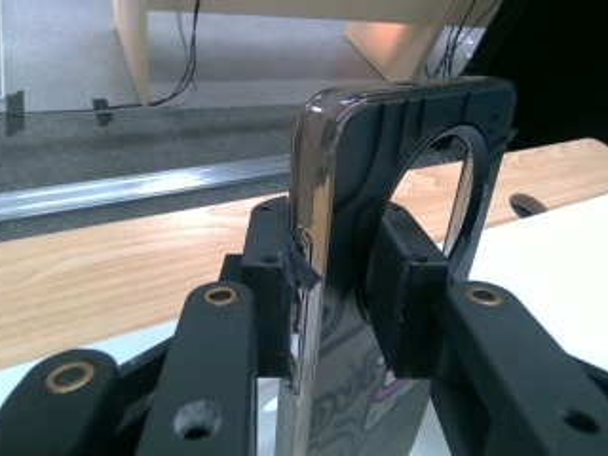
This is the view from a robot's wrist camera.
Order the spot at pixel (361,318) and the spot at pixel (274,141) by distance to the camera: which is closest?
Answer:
the spot at pixel (361,318)
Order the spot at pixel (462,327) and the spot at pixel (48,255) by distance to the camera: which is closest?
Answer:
the spot at pixel (462,327)
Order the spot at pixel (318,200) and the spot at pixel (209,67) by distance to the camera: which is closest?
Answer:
the spot at pixel (318,200)
